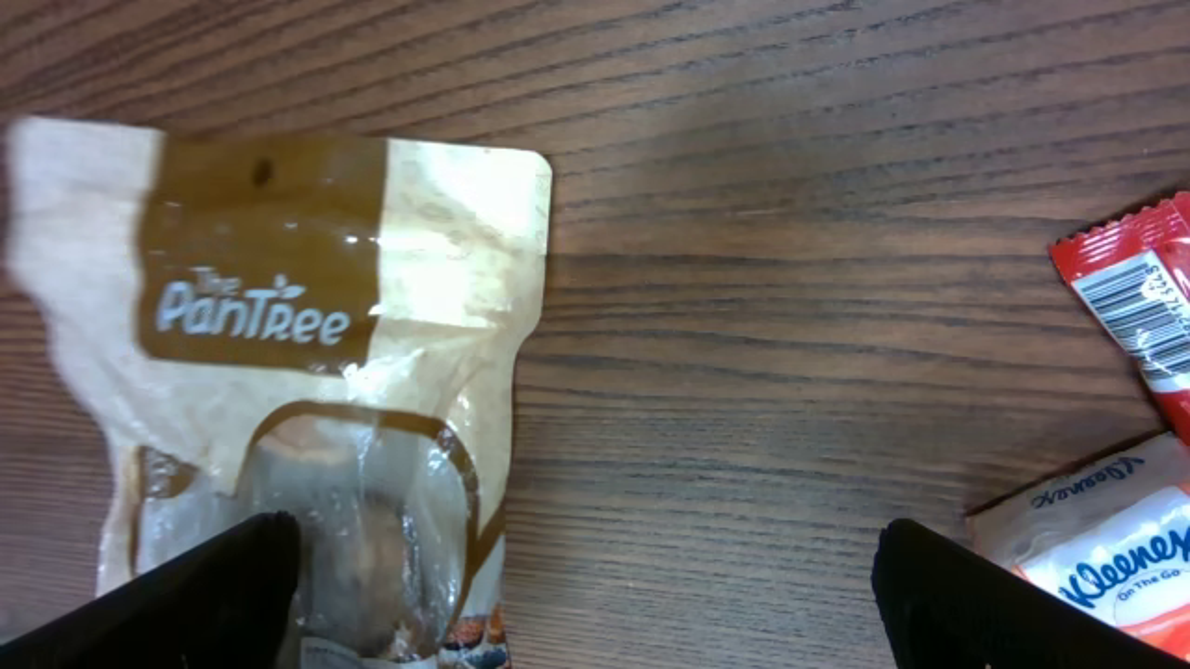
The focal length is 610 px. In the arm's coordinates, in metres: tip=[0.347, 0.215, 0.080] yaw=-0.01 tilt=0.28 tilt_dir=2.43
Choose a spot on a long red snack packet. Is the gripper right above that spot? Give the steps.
Long red snack packet: at (1122, 261)
Where the gripper would land: (654, 380)
Gap right in the picture ≈ 0.109 m
Gap up in the picture ≈ 0.039 m
Picture right, in the arm's axes = (cos(yaw), sin(yaw)) = (cos(-0.01), sin(-0.01)) = (1.000, -0.010)
Picture up, in the arm's axes = (-sin(yaw), cos(yaw)) = (0.010, 1.000)
Move = gap right × picture right + gap up × picture up = 0.109 × (1.000, -0.010) + 0.039 × (0.010, 1.000) = (0.109, 0.038) m
Goal = tip + move = (0.347, 0.215) + (0.109, 0.038) = (0.456, 0.253) m
Length of the move = √(0.109² + 0.038²) = 0.115 m
Lined up (within 0.02 m)? 0.115 ≥ 0.02, so no
